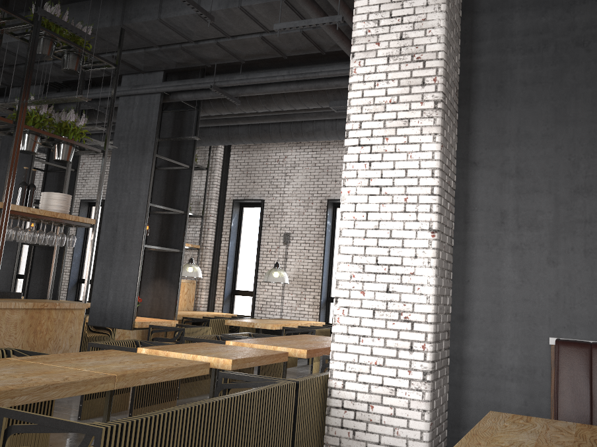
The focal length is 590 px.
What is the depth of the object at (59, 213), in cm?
687.8
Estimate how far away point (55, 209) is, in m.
6.859
